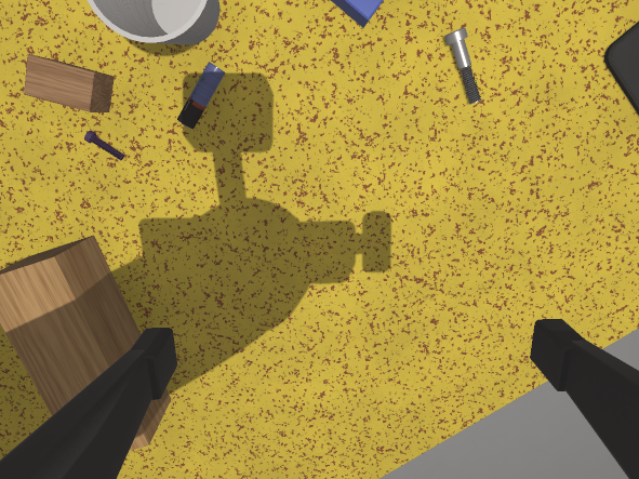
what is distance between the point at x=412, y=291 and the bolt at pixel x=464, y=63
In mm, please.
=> 190 mm.
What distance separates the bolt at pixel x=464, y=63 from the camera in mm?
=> 345 mm.
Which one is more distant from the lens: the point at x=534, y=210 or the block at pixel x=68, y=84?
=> The point at x=534, y=210.
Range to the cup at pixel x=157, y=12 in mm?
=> 338 mm.
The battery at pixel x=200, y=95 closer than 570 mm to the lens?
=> Yep.
